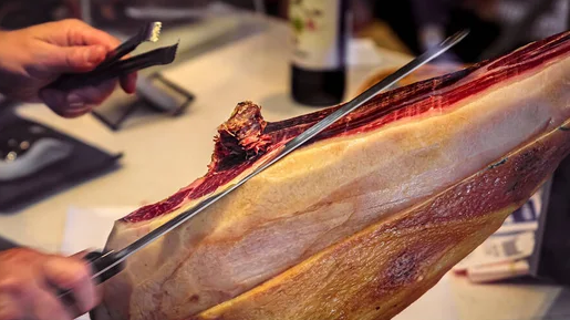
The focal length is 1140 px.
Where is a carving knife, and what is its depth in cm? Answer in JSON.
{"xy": [115, 259], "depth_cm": 84.9}
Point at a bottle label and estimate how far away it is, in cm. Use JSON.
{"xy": [315, 20], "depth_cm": 143.5}
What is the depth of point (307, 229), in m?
0.88
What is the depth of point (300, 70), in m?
1.47
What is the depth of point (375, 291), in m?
0.91
